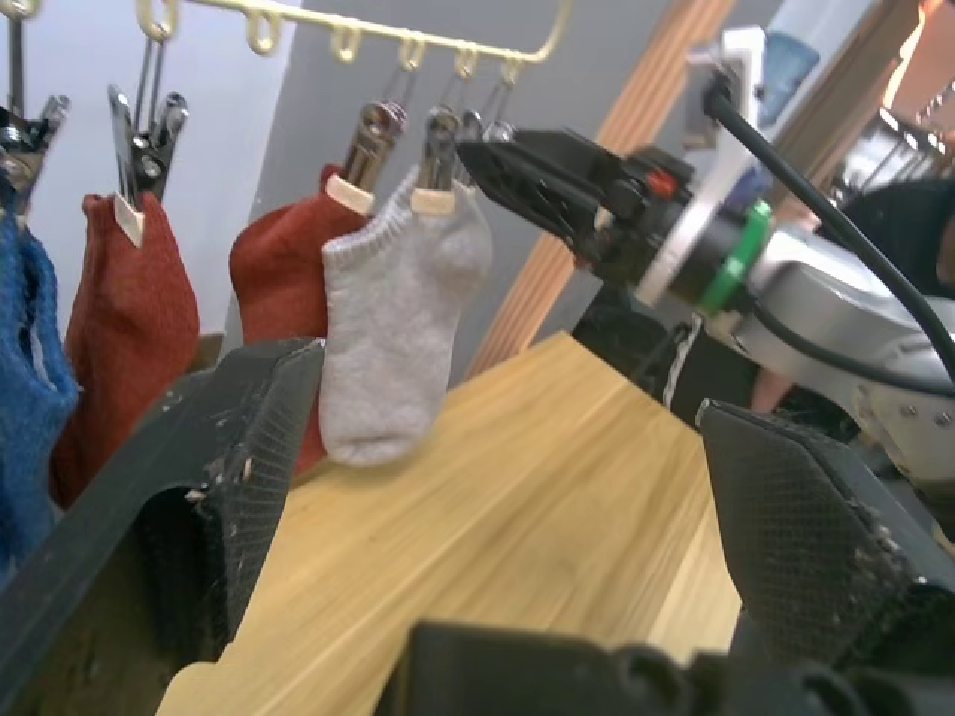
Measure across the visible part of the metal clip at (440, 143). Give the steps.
Actual span ~ 3.5 cm
Edge pixels: (433, 190), (447, 107)
Span in the image = sqrt((447 - 433)**2 + (190 - 107)**2) = 84 px
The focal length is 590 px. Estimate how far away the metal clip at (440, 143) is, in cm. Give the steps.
Distance from the camera = focal length * actual span / span in the image = 590 * 3.5 / 84 = 24.6 cm
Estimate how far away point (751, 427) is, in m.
0.091
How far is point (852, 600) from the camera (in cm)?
6.7
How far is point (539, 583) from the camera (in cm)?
37.3
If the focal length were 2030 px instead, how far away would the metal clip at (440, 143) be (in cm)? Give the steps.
Distance from the camera = focal length * actual span / span in the image = 2030 * 3.5 / 84 = 84.6 cm
